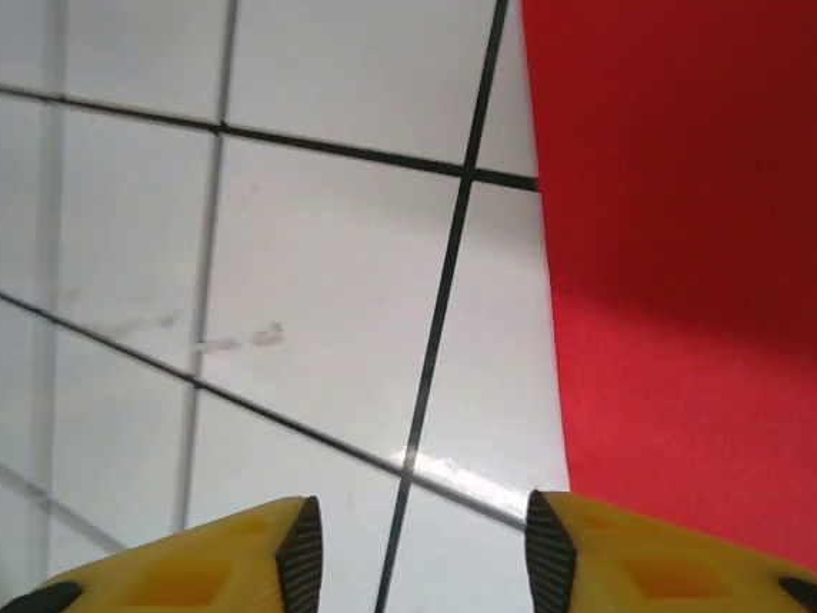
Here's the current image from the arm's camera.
The straight-line distance between the gripper tips and the red sheet @ (700, 93) is 12.0 centimetres.
